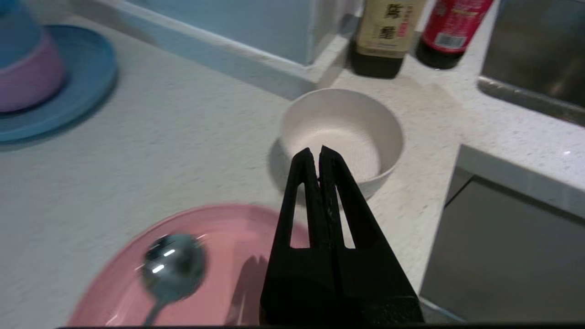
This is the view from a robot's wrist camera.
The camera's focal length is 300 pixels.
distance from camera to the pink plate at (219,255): 25 centimeters
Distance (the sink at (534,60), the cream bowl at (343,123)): 32 centimeters
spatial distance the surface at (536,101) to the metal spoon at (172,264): 46 centimeters
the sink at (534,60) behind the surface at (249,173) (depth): 11 centimeters
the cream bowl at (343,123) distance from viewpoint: 33 centimeters
